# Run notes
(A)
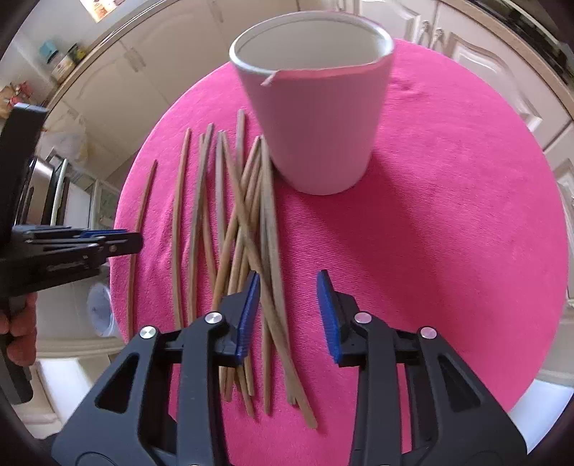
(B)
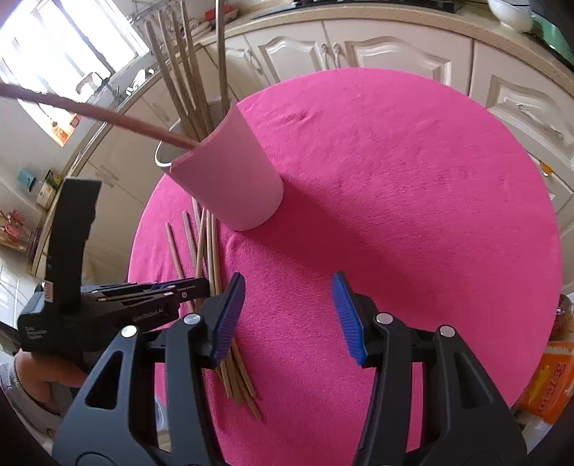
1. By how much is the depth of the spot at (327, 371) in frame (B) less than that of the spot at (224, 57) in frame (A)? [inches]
29.4
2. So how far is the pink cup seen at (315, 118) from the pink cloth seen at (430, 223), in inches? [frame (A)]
4.7
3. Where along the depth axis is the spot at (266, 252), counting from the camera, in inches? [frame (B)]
7.9
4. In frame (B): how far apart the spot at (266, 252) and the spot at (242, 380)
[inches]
4.8
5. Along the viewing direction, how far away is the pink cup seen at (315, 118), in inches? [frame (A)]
3.7
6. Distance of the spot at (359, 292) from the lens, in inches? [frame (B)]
6.2
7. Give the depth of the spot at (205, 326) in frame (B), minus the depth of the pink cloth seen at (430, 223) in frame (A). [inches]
-2.8
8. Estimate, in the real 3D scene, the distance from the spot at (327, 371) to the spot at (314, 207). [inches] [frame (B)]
5.7
